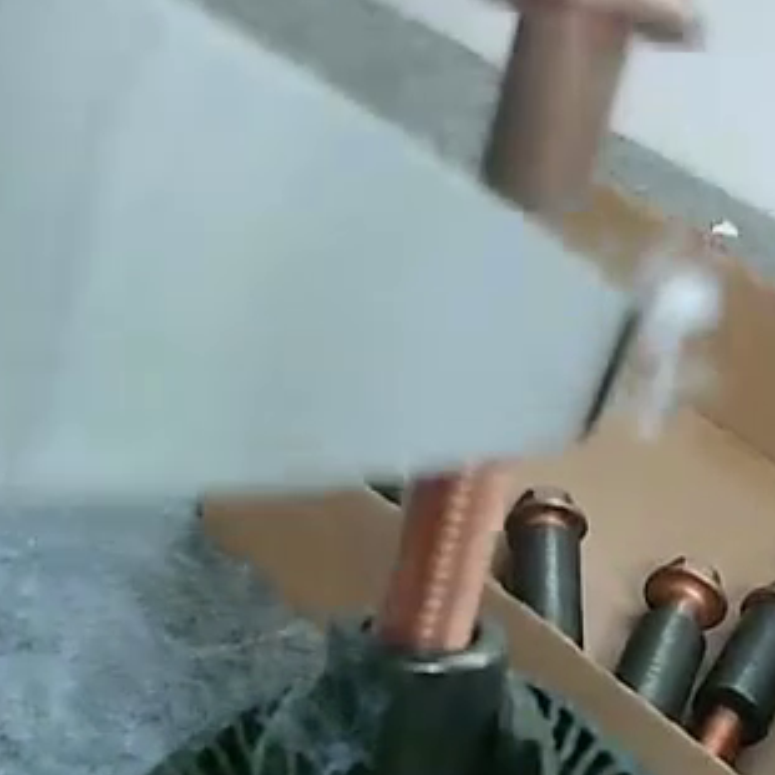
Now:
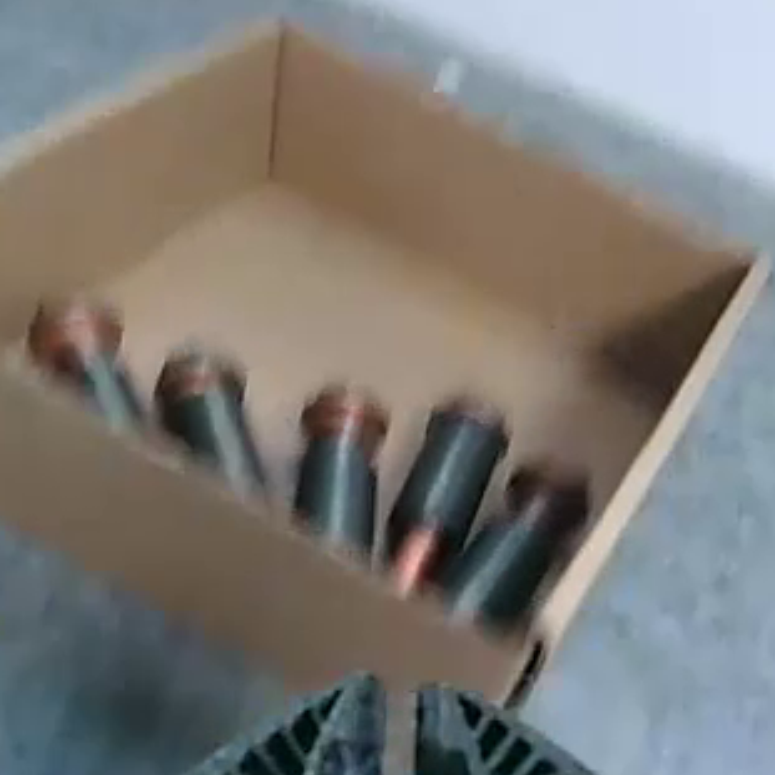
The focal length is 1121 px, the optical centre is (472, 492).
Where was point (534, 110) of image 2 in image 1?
out of view
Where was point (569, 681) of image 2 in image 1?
out of view
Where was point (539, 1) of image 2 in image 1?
out of view
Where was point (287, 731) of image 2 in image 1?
on the gripper
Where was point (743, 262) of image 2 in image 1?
out of view
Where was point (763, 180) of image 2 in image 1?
out of view
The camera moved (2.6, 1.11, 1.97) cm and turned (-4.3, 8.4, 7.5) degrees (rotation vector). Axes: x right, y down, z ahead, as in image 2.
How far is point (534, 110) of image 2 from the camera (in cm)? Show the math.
Match in image 1: out of view, so can't triangulate
Depth by eye ≈ 42.6 cm
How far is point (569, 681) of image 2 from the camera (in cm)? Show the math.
Match in image 1: out of view, so can't triangulate
Depth by eye ≈ 24.4 cm
